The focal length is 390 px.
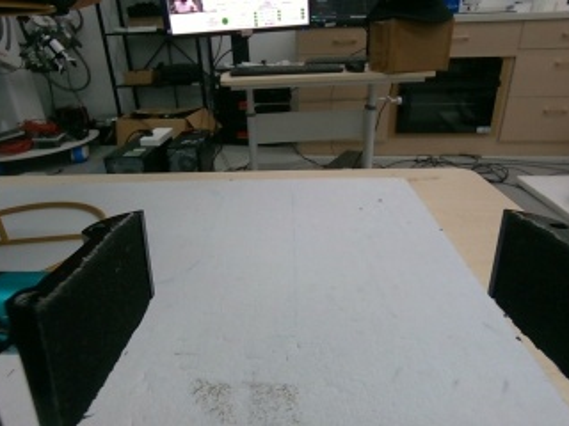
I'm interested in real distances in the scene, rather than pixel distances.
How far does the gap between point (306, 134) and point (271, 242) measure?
1.66m

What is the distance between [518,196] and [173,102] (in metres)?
2.55

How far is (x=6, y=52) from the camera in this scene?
92.53 inches

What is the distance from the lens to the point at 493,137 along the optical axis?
2543mm

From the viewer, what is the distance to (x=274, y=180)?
44.3 cm

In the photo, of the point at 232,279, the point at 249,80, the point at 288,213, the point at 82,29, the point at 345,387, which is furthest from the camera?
the point at 82,29

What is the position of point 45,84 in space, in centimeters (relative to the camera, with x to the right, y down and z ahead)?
(-191.1, -103.0, 303.7)

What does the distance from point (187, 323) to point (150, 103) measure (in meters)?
3.28

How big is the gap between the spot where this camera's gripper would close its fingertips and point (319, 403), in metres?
0.10

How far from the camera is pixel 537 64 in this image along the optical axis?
2297 mm

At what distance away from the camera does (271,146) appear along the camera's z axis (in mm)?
2990

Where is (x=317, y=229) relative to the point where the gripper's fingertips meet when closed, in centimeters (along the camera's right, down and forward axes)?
(2.1, 0.8, 22.2)

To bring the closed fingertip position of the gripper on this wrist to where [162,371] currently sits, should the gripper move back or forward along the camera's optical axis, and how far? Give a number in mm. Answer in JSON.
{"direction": "forward", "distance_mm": 85}

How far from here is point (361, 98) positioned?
2.47 metres

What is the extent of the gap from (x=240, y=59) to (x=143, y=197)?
59.96 inches

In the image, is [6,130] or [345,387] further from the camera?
[6,130]

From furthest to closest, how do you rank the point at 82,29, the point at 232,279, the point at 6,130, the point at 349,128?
1. the point at 82,29
2. the point at 6,130
3. the point at 349,128
4. the point at 232,279

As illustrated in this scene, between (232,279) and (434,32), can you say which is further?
(434,32)

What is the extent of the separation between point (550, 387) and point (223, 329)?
16.7 centimetres

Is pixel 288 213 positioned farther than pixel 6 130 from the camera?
No

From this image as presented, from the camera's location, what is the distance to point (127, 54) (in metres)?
3.13

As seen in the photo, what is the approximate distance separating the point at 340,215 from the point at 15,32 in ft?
10.04

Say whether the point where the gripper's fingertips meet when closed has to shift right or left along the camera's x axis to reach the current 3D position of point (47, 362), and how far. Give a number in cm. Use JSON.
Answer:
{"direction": "left", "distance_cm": 4.2}

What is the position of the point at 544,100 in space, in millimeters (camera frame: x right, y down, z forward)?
(1597, -693, 2376)

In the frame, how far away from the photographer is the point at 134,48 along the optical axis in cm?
313.1

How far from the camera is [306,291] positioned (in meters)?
0.26

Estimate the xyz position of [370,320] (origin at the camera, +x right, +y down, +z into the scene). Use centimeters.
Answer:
(5.1, 6.3, 22.9)
